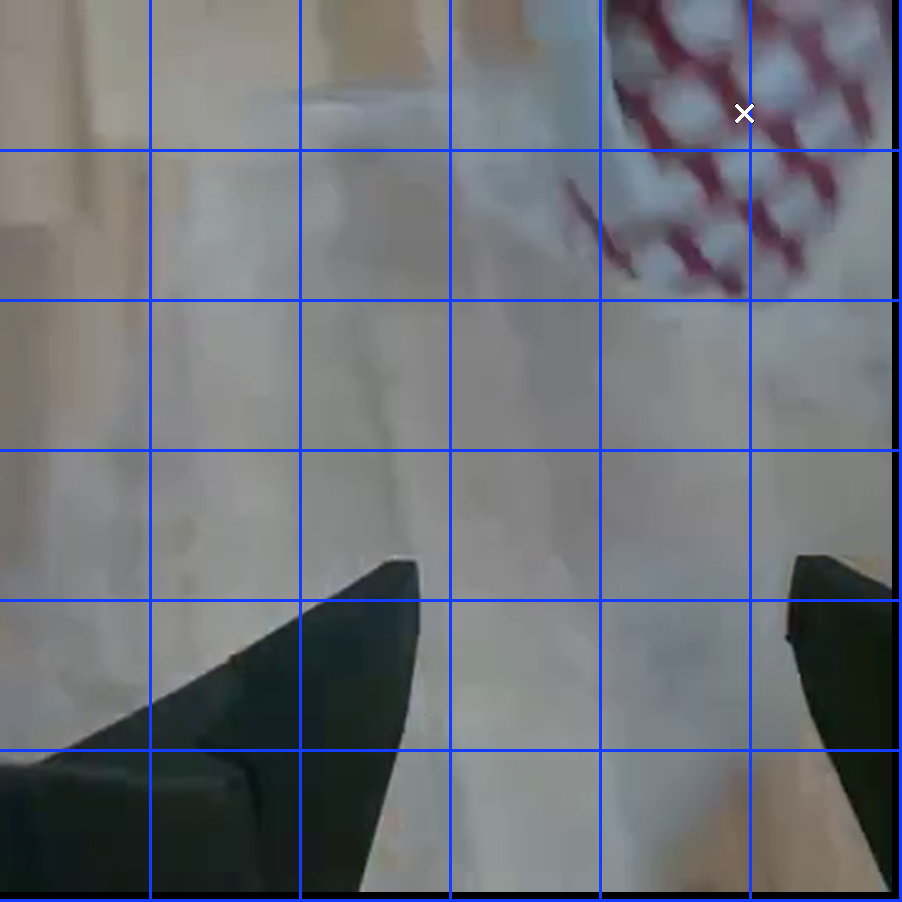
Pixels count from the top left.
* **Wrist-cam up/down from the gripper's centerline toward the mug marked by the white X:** up
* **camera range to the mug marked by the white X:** 17.7 cm
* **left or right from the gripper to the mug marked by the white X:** right
